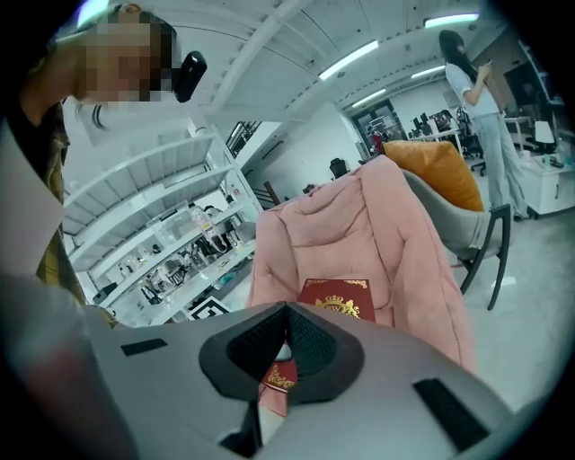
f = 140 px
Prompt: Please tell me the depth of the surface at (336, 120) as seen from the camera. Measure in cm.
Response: about 323.1 cm

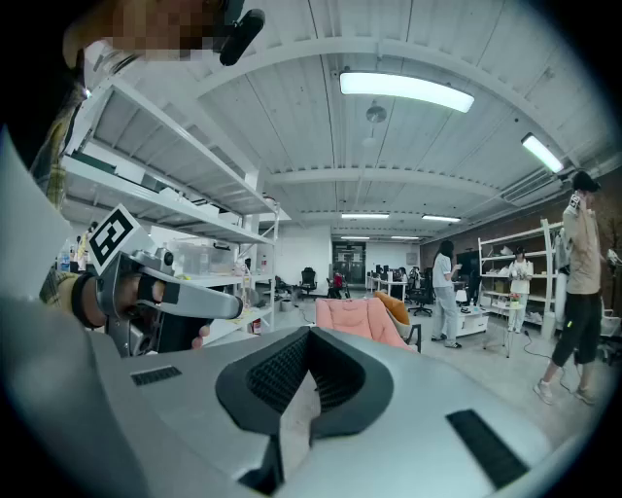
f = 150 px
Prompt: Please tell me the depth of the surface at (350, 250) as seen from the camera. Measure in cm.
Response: about 538.0 cm

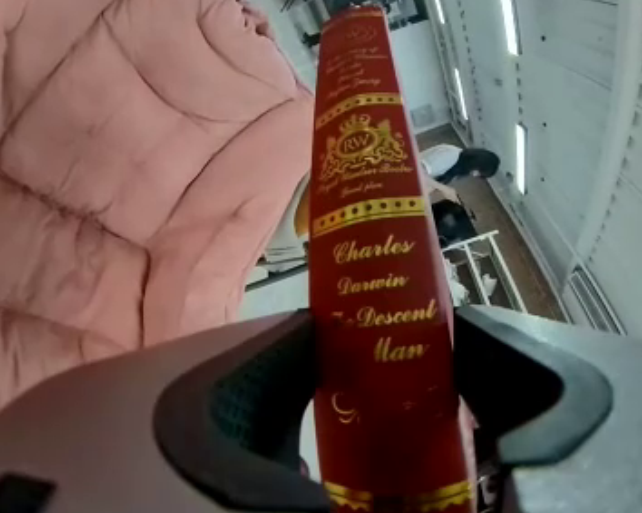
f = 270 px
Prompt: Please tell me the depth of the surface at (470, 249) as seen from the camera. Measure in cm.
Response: about 405.9 cm

